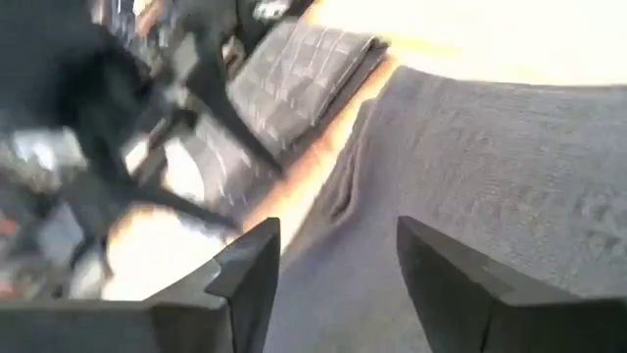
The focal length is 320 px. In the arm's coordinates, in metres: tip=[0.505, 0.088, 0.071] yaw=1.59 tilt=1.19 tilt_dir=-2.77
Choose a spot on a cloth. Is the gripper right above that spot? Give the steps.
Cloth: pixel (486, 158)
Spot straight below the gripper: (434, 289)
Error right in the picture ≈ 0.044 m
Error up in the picture ≈ 0.059 m
Picture right, in the arm's axes = (cos(yaw), sin(yaw)) = (cos(1.59), sin(1.59)) = (-0.019, 1.000)
Picture up, in the arm's axes = (-sin(yaw), cos(yaw)) = (-1.000, -0.019)
Move = error right × picture right + error up × picture up = 0.044 × (-0.019, 1.000) + 0.059 × (-1.000, -0.019) = (-0.060, 0.043) m
Goal = tip + move = (0.505, 0.088) + (-0.060, 0.043) = (0.445, 0.131) m
Length of the move = √((-0.060)² + 0.043²) = 0.074 m
Lined up (within 0.02 m)? 0.074 ≥ 0.02, so no
